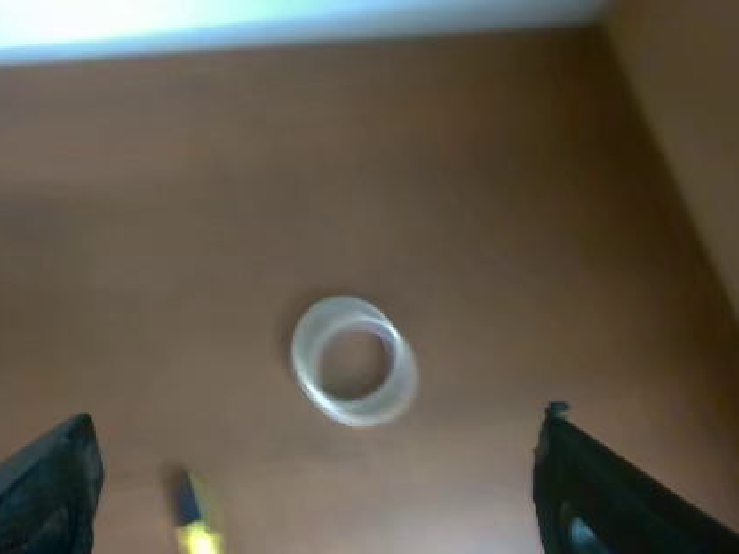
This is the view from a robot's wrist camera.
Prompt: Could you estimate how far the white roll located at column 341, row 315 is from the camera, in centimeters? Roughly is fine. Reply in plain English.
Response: The estimated depth of the white roll located at column 341, row 315 from the camera is 50 cm.

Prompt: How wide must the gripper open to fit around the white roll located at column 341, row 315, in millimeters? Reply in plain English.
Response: Width-wise, the white roll located at column 341, row 315 comes in at 94 mm.

